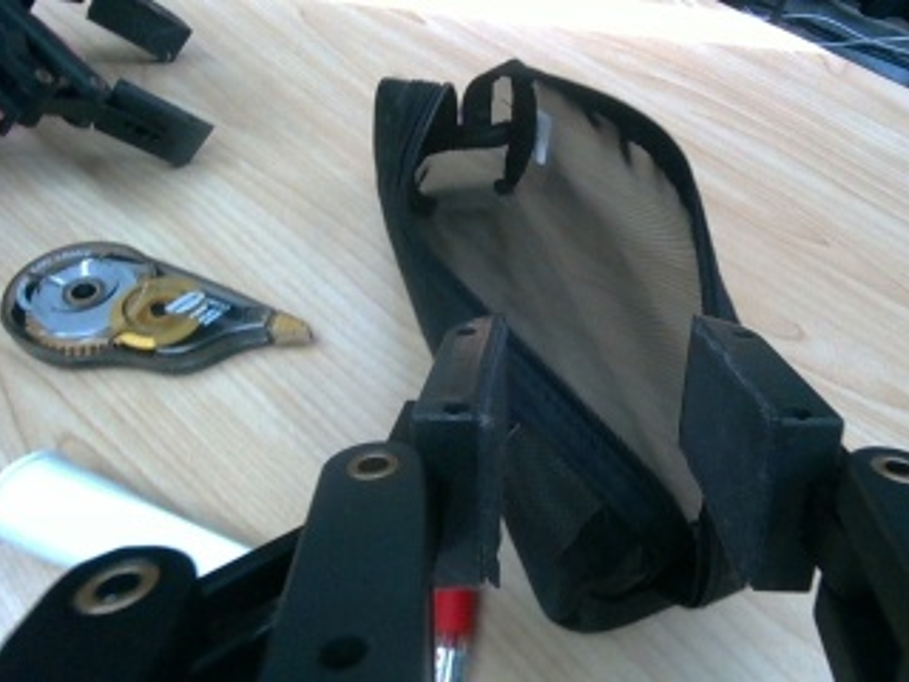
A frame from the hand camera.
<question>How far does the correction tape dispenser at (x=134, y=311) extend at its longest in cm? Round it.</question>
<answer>10 centimetres</answer>
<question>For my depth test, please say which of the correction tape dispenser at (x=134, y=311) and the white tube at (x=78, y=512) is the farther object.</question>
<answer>The correction tape dispenser</answer>
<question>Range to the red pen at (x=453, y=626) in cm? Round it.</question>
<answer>17 centimetres</answer>
